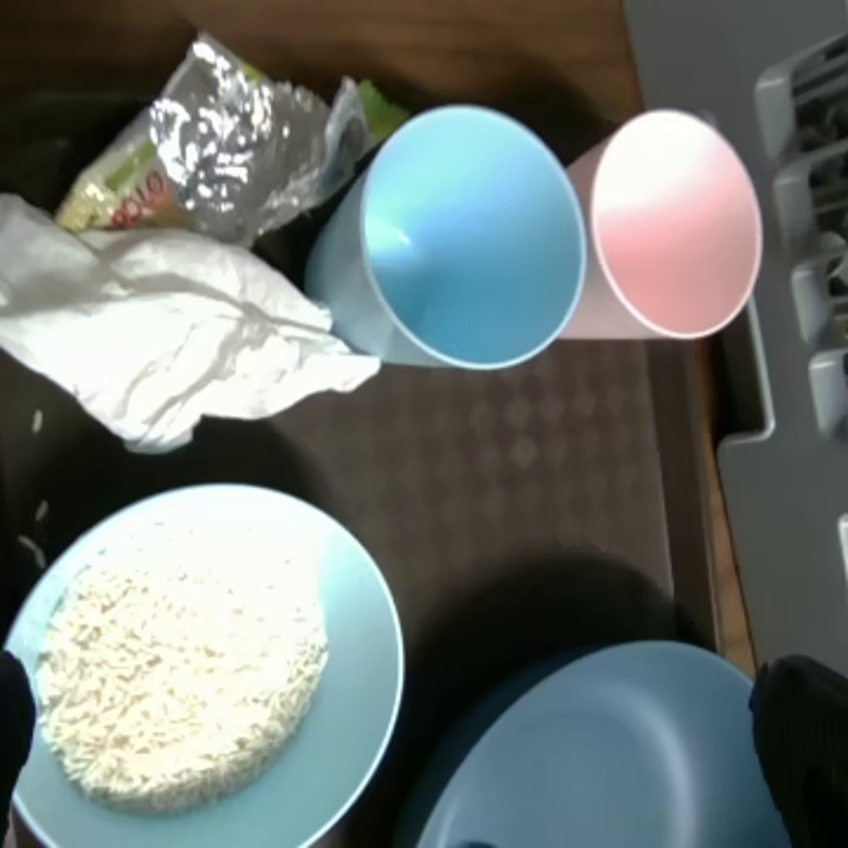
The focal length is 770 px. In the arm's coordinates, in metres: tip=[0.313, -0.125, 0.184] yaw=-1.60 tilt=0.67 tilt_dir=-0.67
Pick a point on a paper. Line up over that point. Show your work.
Paper: at (161, 319)
Going straight down, the gripper lands at: (170, 556)
Gap right in the image ≈ -0.007 m
Gap up in the image ≈ 0.074 m
Image right, in the arm's axes = (cos(yaw), sin(yaw)) = (cos(-1.60), sin(-1.60)) = (-0.029, -1.000)
Image up, in the arm's axes = (-sin(yaw), cos(yaw)) = (1.000, -0.029)
Move = gap right × image right + gap up × image up = -0.007 × (-0.029, -1.000) + 0.074 × (1.000, -0.029) = (0.074, 0.005) m
Goal = tip + move = (0.313, -0.125) + (0.074, 0.005) = (0.387, -0.120) m
Length of the move = √(0.074² + 0.005²) = 0.074 m
Lined up before the move (within 0.02 m)? 0.074 ≥ 0.02, so no
